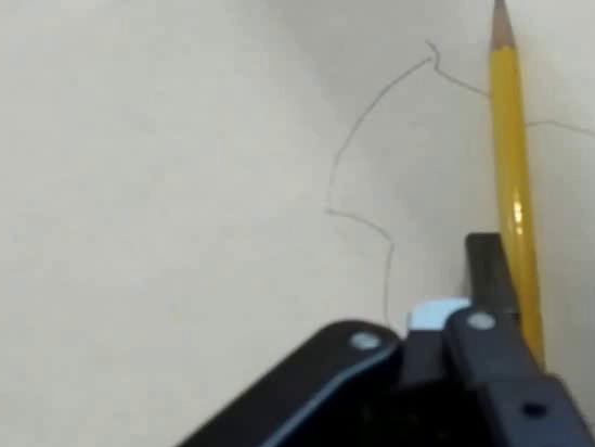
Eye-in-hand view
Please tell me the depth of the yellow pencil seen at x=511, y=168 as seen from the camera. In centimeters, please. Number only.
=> 18.5
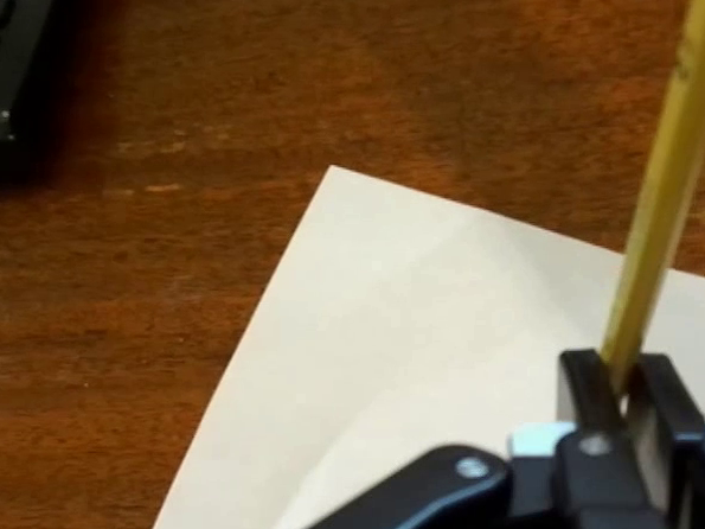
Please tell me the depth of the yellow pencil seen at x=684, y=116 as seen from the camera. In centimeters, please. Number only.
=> 10.6
